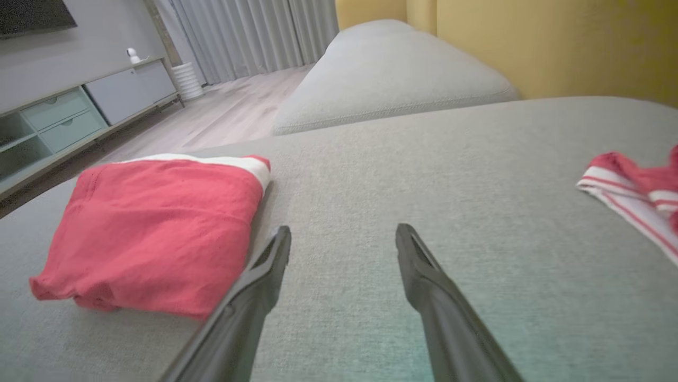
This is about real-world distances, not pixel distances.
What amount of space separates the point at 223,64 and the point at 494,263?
13.589 ft

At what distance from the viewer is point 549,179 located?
203 mm

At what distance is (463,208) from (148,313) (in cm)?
23.7

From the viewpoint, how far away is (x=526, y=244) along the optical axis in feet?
0.531

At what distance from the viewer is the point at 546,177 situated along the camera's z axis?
0.204 m

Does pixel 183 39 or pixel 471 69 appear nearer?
pixel 471 69

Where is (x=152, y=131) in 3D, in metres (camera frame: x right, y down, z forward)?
(-1.597, -0.693, 2.197)

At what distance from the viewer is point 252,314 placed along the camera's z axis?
7.3cm

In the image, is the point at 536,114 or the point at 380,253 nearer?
the point at 380,253

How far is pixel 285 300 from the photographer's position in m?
0.164

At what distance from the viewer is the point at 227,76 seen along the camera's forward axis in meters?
3.502

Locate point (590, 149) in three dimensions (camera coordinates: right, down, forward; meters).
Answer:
(0.225, -0.056, 0.225)

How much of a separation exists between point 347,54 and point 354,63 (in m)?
0.248

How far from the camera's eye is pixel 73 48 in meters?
1.923

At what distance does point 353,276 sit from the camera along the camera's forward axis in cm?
16.7

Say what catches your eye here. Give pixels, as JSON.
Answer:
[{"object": "striped garment", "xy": [636, 191]}]

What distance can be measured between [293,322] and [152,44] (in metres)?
3.667

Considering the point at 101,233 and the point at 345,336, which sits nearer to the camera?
the point at 345,336
